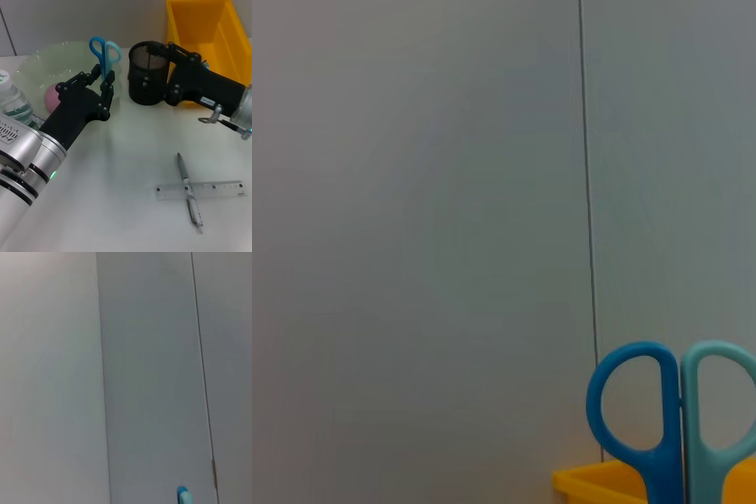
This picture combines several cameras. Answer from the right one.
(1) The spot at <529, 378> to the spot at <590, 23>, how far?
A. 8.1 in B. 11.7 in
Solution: B
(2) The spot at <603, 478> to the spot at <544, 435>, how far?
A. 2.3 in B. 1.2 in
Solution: A
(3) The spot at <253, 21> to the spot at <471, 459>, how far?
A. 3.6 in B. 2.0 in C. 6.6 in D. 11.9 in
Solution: D
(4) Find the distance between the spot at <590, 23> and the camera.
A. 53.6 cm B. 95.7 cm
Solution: A
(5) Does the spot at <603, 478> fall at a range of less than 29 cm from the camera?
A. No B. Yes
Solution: A
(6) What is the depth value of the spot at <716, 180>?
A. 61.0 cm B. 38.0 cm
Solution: A
